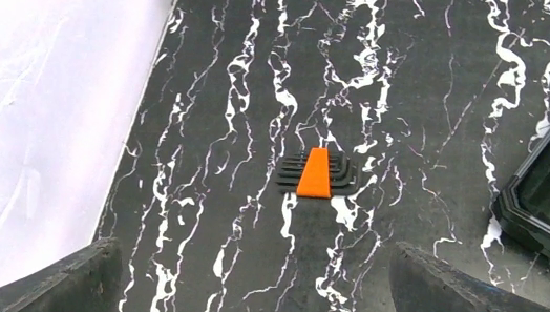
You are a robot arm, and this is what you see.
- deeper of the spot at pixel (x=535, y=282) and the spot at pixel (x=21, y=136): The spot at pixel (x=21, y=136).
- camera-nearest of the spot at pixel (x=239, y=230) and the spot at pixel (x=184, y=56): The spot at pixel (x=239, y=230).
- the spot at pixel (x=239, y=230) to the spot at pixel (x=330, y=7) straight line: 11 inches.
- range to the spot at pixel (x=330, y=7): 21 inches.
- the spot at pixel (x=269, y=123) depth: 19 inches.
- the spot at pixel (x=312, y=52) depth estimate: 20 inches.
